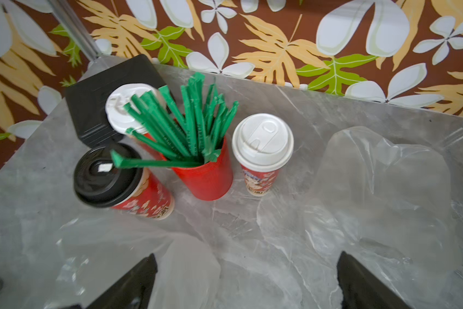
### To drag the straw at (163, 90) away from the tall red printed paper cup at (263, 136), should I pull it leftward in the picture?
Yes

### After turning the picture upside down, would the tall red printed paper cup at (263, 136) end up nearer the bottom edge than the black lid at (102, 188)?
Yes

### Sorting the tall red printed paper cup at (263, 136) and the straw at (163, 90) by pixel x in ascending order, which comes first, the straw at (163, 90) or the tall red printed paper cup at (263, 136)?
The straw

